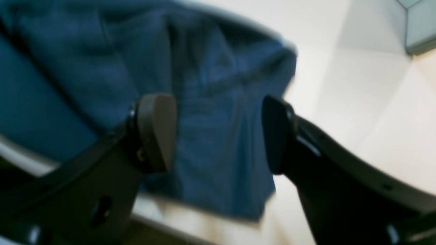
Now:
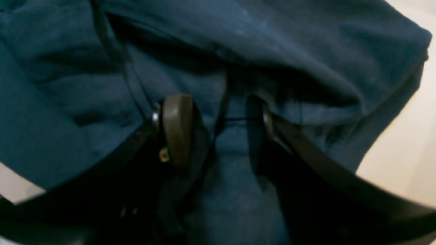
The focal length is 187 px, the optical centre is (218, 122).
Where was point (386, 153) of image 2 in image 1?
hidden
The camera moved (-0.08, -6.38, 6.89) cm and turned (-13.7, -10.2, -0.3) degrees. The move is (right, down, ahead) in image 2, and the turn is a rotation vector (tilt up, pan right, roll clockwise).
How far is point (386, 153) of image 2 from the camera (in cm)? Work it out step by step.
Match in image 1: hidden, so can't triangulate
Depth by eye ≈ 14.4 cm
